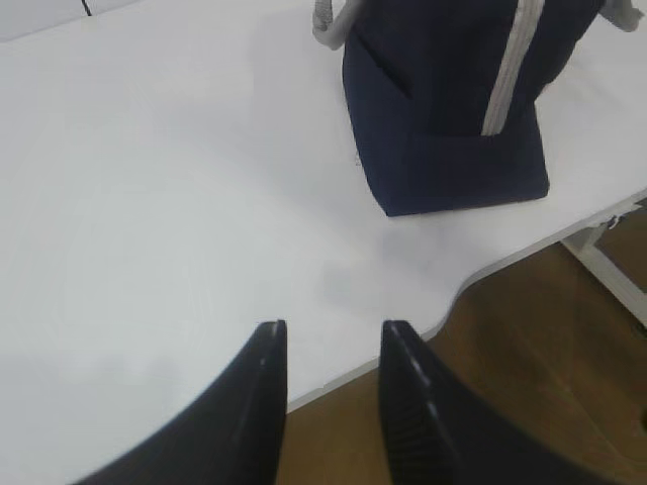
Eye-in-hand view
The real-world distance between the point at (311, 310) and the point at (425, 31) is approximately 19.3 cm.
Along the camera's viewing axis, the point at (425, 31) is 28.4 cm out.
The 3D distance between the point at (594, 129) and the point at (23, 276) comes to 48.3 cm.
